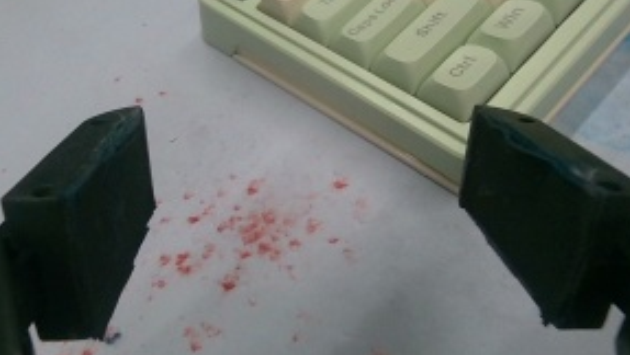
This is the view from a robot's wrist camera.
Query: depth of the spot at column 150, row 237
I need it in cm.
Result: 17.2cm
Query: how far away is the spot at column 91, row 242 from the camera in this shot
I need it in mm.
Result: 78mm
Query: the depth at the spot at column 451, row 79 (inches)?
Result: 5.5in
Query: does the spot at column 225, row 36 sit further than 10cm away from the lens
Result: yes
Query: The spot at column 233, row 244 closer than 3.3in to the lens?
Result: no
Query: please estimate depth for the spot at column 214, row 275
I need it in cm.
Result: 15.8cm
